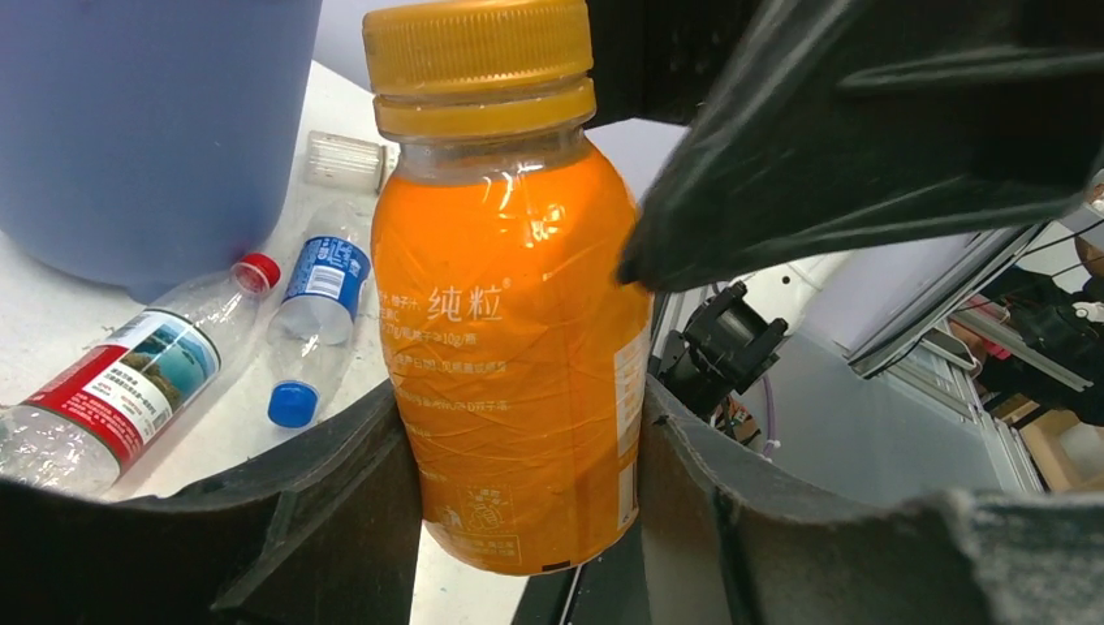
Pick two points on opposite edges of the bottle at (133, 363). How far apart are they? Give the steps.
Physical span ≈ 6.3 cm
Endpoints: (112, 333), (172, 417)
Span in pixels = √((172 − 112)² + (417 − 333)²) = 103 px
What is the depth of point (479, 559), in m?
0.12
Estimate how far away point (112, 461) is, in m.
0.32
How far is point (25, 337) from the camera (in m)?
0.38
